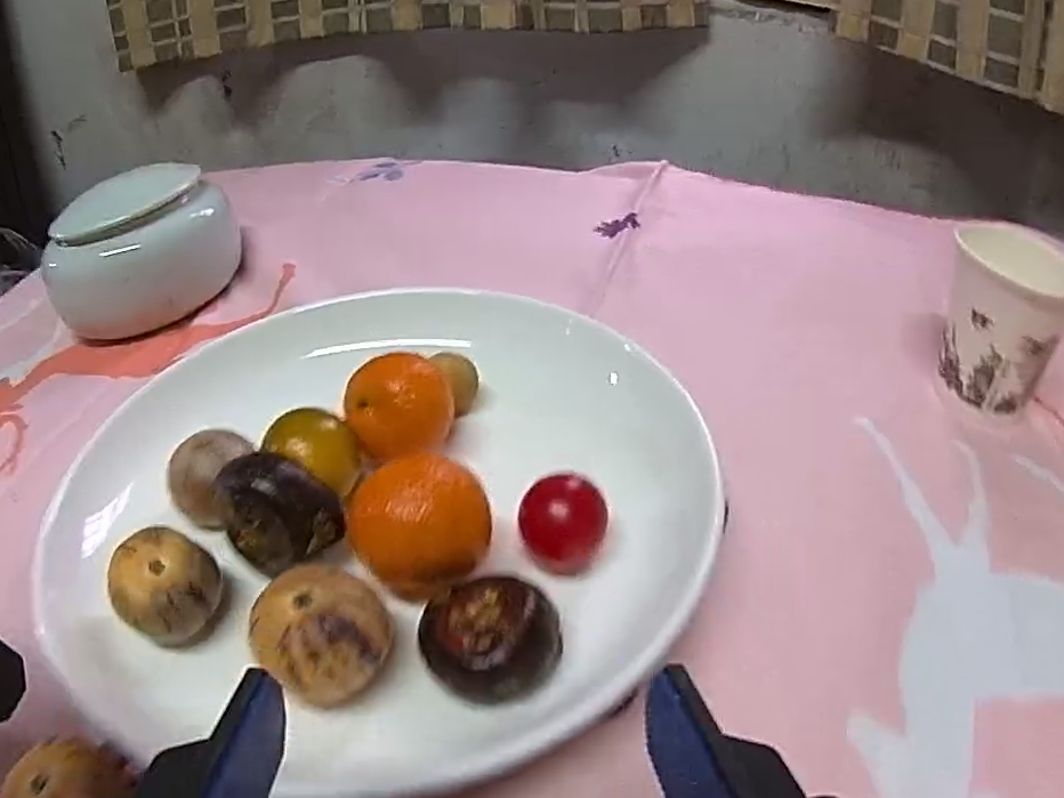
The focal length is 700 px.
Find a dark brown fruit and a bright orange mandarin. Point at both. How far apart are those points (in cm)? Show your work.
Dark brown fruit: pixel (488, 635), depth: about 19.7 cm
Bright orange mandarin: pixel (418, 522), depth: about 21.5 cm
Difference across the image: about 3.8 cm
Depth difference = 21.5 - 19.7 = 1.8 cm
Straight-line distance = sqrt(difference across the image^2 + depth difference^2) = sqrt(3.8^2 + 1.8^2) = 4.2 cm
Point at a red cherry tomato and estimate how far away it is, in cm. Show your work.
Position in the image: (564, 516)
Edges: (530, 488), (596, 554)
Size in pixels = sqrt((596 - 530)^2 + (554 - 488)^2) = 93 px
True size: about 3.1 cm
Depth = focal length * true size / size in pixels = 700 * 3.1 / 93 = 23.3 cm
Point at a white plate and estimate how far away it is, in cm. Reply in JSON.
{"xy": [570, 397], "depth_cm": 29.5}
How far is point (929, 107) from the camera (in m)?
0.662
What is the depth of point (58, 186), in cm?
122.9
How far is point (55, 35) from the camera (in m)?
0.972
